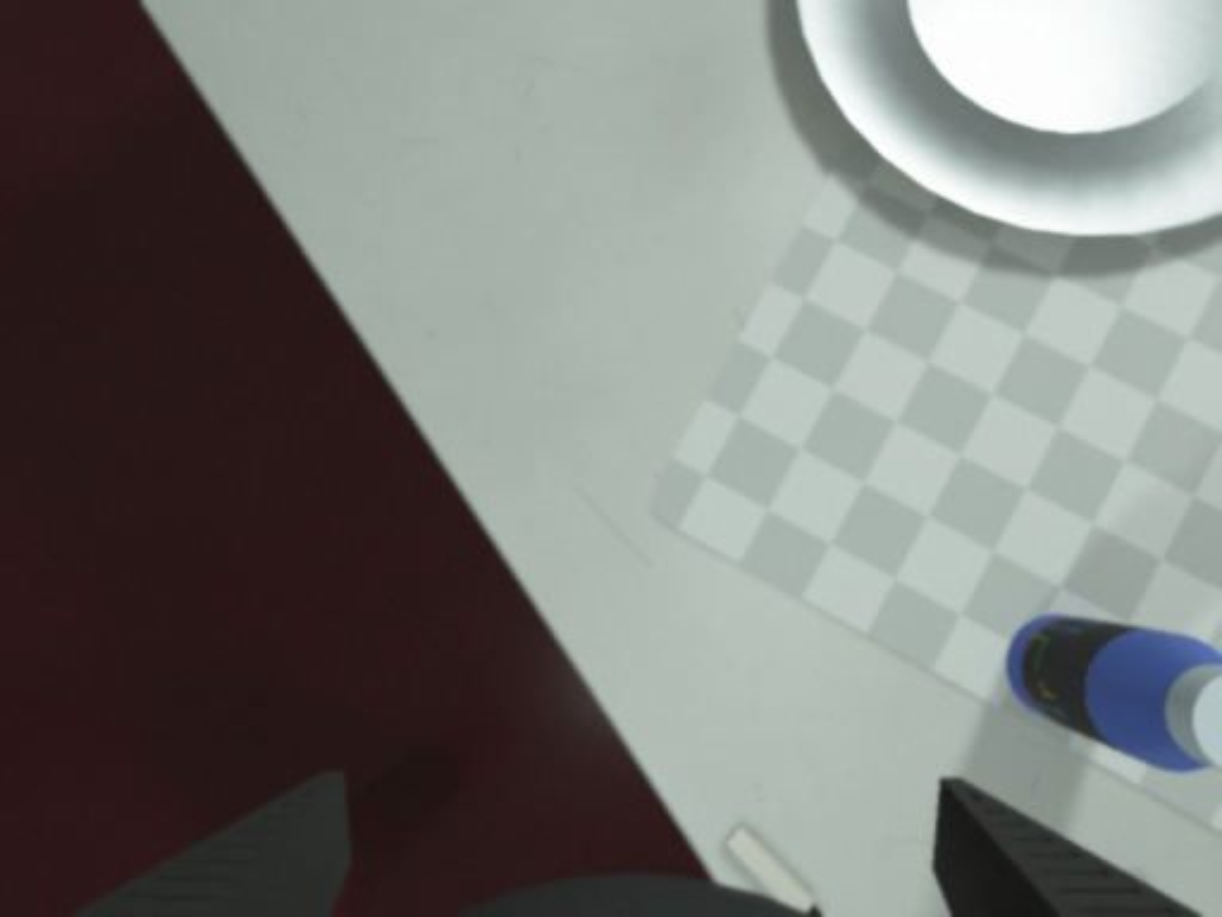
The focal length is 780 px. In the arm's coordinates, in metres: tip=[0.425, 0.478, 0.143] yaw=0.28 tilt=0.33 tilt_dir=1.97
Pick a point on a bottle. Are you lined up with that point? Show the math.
Bottle: at (1122, 688)
Where the gripper would land: (657, 653)
Offset right in the picture ≈ 0.152 m
Offset up in the picture ≈ 0.001 m
Picture right, in the arm's axes = (cos(yaw), sin(yaw)) = (cos(0.28), sin(0.28)) = (0.961, 0.276)
Picture up, in the arm's axes = (-sin(yaw), cos(yaw)) = (-0.276, 0.961)
Move = offset right · picture right + offset up · picture up = 0.152 · (0.961, 0.276) + 0.001 · (-0.276, 0.961) = (0.146, 0.043) m
New position = tip + move = (0.425, 0.478) + (0.146, 0.043) = (0.571, 0.521) m
Distance to move = √(0.146² + 0.043²) = 0.152 m
Lined up (within 0.02 m)? 0.152 ≥ 0.02, so no
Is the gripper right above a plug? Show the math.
Plug: at (769, 870)
Where the gripper would land: (657, 653)
Offset right in the picture ≈ 0.046 m
Offset up in the picture ≈ -0.088 m
Picture right, in the arm's axes = (cos(yaw), sin(yaw)) = (cos(0.28), sin(0.28)) = (0.961, 0.276)
Picture up, in the arm's axes = (-sin(yaw), cos(yaw)) = (-0.276, 0.961)
Move = offset right · picture right + offset up · picture up = 0.046 · (0.961, 0.276) + (-0.088) · (-0.276, 0.961) = (0.068, -0.072) m
New position = tip + move = (0.425, 0.478) + (0.068, -0.072) = (0.493, 0.406) m
Distance to move = √(0.068² + (-0.072)²) = 0.099 m
Lined up (within 0.02 m)? 0.099 ≥ 0.02, so no
